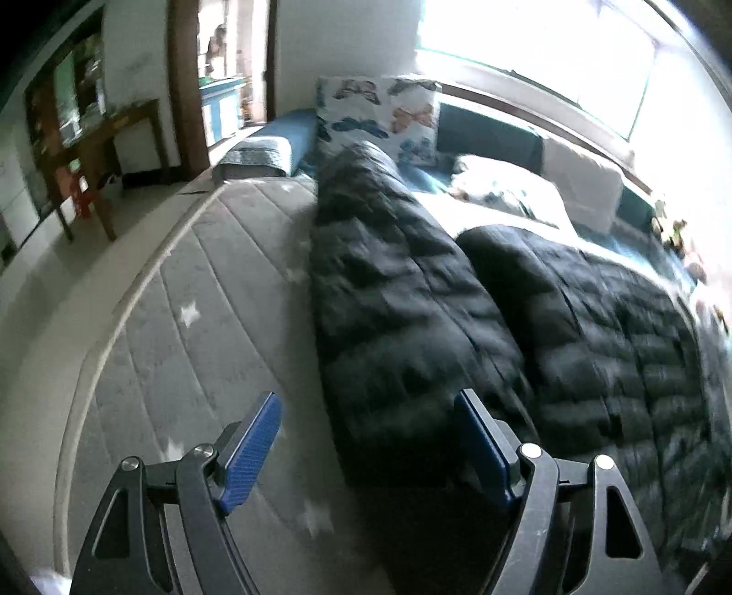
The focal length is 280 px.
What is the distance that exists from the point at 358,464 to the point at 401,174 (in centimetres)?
120.9

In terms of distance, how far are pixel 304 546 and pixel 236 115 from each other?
333.0 centimetres

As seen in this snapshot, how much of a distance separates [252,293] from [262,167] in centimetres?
77.5

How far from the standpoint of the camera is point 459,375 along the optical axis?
139 mm

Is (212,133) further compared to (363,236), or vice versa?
(212,133)

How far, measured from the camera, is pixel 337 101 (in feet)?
3.458

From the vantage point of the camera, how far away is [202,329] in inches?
8.01

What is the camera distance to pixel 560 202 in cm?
101.0

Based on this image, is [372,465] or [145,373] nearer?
[372,465]

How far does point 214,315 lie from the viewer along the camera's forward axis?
213 mm

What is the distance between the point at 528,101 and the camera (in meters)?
1.344

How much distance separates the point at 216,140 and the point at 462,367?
2941 millimetres

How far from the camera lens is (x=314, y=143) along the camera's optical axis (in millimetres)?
1130

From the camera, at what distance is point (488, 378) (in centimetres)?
14.0

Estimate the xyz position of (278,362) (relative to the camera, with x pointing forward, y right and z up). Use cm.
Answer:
(19.6, -6.5, -3.4)

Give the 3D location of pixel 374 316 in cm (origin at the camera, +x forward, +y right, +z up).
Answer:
(16.7, 0.5, 0.0)

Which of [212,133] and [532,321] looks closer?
[532,321]

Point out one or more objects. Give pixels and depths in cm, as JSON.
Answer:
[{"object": "grey mattress", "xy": [182, 320], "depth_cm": 20.5}, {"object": "sleeve", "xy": [389, 274], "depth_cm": 18.4}]
